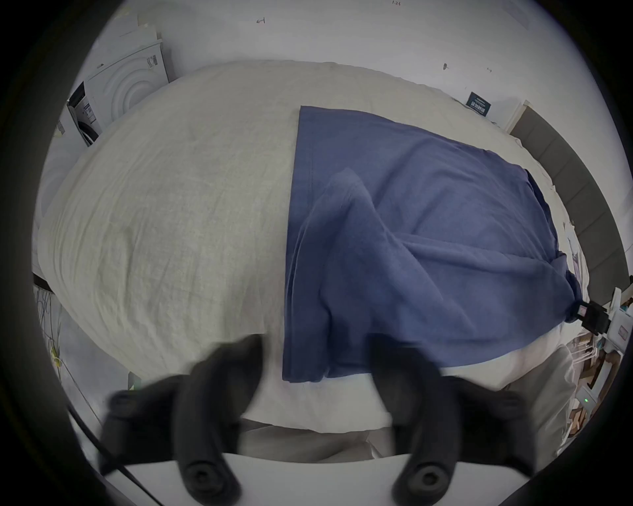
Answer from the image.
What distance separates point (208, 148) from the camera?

192 mm

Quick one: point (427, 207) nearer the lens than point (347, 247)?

no

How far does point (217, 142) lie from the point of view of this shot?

198 mm

